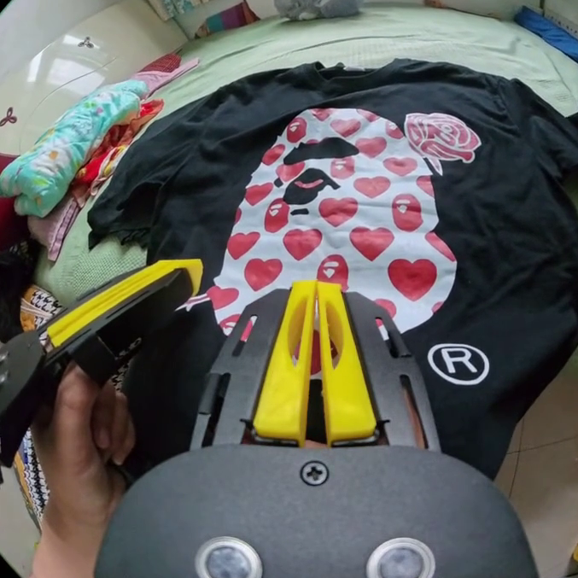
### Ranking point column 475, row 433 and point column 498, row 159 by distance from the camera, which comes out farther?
Point column 498, row 159, it's more distant.

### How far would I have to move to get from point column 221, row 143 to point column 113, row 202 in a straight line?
Looks like 24.1 centimeters.

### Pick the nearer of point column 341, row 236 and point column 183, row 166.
Point column 341, row 236.

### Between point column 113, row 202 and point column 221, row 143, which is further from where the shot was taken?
Point column 113, row 202 is the more distant one.

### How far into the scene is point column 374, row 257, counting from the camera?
Point column 374, row 257 sits about 19.5 centimeters away.

